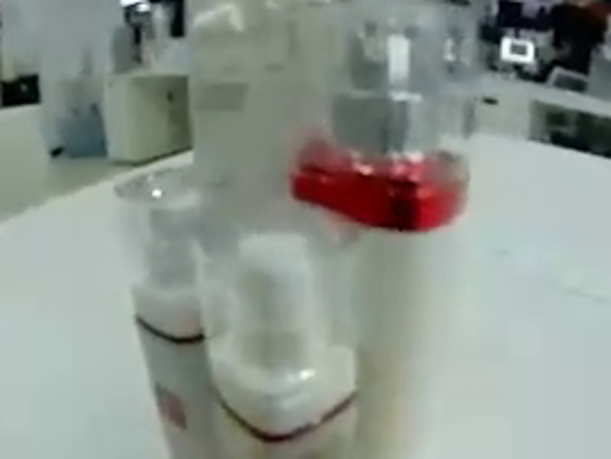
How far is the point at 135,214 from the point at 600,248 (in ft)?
1.334

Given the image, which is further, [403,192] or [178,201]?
[178,201]

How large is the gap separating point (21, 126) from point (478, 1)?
5274mm

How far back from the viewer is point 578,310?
283 millimetres

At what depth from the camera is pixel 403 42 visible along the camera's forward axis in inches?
3.70

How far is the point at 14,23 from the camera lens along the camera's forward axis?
3.698m

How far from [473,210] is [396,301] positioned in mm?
388

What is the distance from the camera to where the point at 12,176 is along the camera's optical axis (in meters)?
1.717

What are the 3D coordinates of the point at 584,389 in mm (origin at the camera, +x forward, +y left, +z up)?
(210, -149, -79)

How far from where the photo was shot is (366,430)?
115 mm

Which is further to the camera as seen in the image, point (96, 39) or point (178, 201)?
point (96, 39)

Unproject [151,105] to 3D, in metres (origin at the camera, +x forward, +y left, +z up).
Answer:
(3.446, 1.167, 0.976)

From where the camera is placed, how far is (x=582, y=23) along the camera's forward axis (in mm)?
2801

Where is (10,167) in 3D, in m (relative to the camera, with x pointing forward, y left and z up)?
(1.695, 1.212, 0.299)

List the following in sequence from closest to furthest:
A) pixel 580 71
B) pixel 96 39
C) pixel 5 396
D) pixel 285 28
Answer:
pixel 285 28 → pixel 5 396 → pixel 580 71 → pixel 96 39

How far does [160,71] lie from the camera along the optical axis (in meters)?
3.213

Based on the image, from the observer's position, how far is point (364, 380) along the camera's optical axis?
0.357 ft

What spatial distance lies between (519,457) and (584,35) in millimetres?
3546

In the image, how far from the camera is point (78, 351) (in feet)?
0.811

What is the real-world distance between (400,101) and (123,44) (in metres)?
3.904

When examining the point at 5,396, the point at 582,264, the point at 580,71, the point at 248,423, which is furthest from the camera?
the point at 580,71

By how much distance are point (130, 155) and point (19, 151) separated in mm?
1745

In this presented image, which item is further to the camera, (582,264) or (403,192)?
(582,264)
